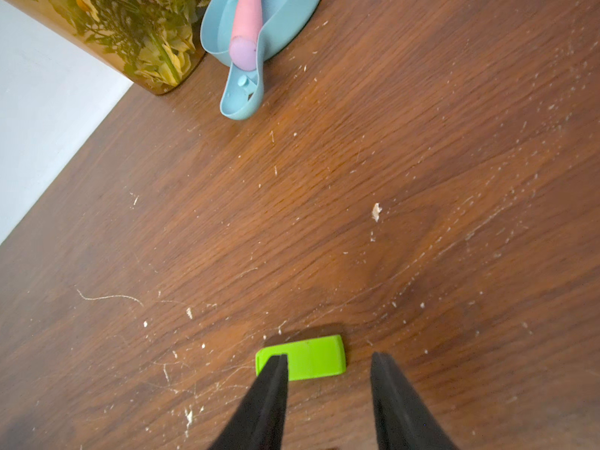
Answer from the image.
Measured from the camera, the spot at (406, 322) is 13 centimetres away.
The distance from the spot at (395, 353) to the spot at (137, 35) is 38 centimetres.
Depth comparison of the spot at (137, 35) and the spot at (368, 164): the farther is the spot at (137, 35).
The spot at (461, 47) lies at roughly 15 centimetres from the camera.
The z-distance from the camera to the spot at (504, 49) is 14 centimetres.
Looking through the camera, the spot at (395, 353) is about 13 centimetres away.
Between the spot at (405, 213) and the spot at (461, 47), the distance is 11 centimetres.
